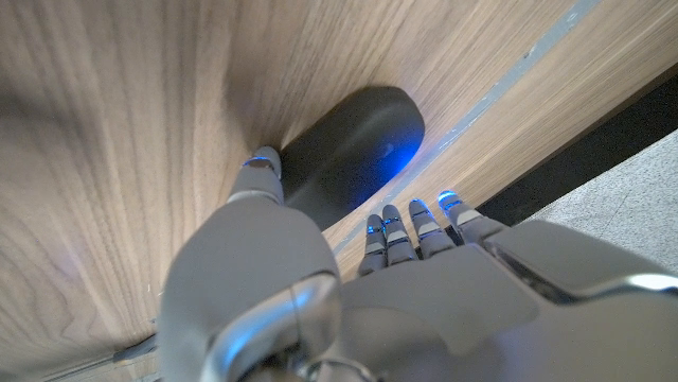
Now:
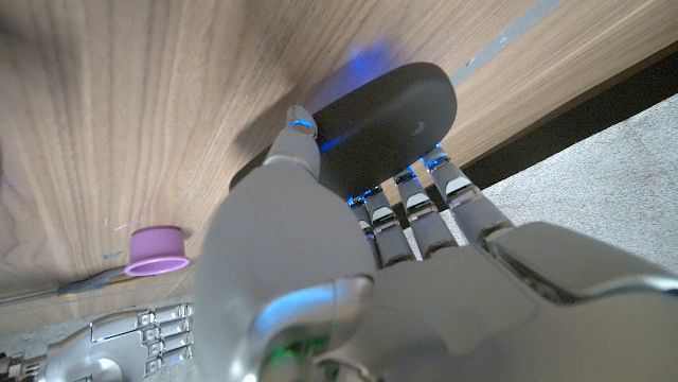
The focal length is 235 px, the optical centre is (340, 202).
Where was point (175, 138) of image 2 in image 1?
[205, 196]
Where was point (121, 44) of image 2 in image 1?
[138, 105]
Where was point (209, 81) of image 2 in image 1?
[233, 129]
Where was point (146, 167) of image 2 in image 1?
[180, 229]
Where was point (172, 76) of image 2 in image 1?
[194, 131]
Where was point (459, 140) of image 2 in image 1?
[516, 148]
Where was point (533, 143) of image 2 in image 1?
[613, 137]
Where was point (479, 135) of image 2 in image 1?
[540, 138]
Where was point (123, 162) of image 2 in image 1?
[157, 228]
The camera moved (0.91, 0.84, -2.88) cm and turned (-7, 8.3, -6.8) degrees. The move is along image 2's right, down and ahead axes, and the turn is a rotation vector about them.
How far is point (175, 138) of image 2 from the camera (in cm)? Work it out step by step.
Same point in image 1: (205, 196)
Lens distortion: small
Without the rotation = (205, 196) rotated by (7, -8.3, 6.8) degrees = (156, 145)
Disparity in x = 156 - 175 = -19 px
Pixels from centre = 156 - 340 = -184 px
Depth = (focal length * move right - pixels from centre * move ahead) / disparity = (235 * 0.91 - (-184) * (-2.88)) / (-19) = (213.85 - 529.92) / (-19) = -316.07 / (-19) = 16.6 cm
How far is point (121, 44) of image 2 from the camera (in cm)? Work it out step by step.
Same point in image 1: (138, 105)
Lens distortion: small, but non-square pixels can throw off triangulation
Depth by eye: about 11.1 cm
